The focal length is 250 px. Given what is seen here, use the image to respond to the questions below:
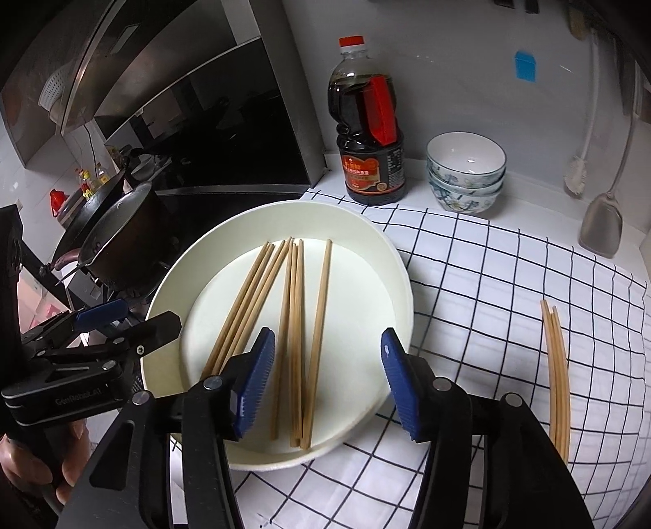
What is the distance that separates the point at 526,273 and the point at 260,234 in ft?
1.180

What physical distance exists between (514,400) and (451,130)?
0.401m

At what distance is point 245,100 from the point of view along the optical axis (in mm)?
345

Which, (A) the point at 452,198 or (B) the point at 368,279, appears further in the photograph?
(A) the point at 452,198

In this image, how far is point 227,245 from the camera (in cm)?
32.9

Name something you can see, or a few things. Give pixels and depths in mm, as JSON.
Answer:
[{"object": "checked cloth", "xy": [490, 285], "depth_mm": 258}, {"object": "soy sauce bottle", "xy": [369, 133], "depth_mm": 311}]

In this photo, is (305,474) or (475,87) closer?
(305,474)

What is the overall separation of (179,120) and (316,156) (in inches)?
13.28

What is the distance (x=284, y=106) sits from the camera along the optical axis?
33.4 centimetres

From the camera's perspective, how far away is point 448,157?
0.295 metres

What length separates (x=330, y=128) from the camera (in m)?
0.428

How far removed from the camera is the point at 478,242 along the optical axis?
0.286 m

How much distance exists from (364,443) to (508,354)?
17.3 cm

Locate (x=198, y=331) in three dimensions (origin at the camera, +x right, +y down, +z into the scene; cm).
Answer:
(-16.0, 8.2, 28.2)

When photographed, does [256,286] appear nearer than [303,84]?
Yes

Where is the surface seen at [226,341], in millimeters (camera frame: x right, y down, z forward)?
(-111, 85, 258)

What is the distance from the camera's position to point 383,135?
0.982ft

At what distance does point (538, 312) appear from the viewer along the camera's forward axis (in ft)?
0.713
